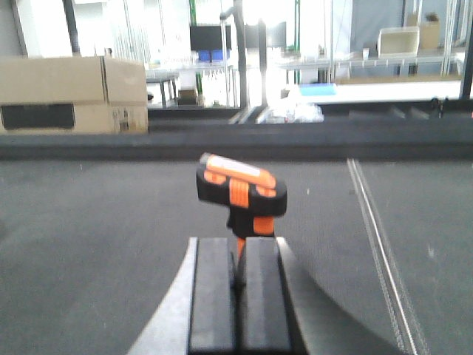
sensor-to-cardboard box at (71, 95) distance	1.06 metres
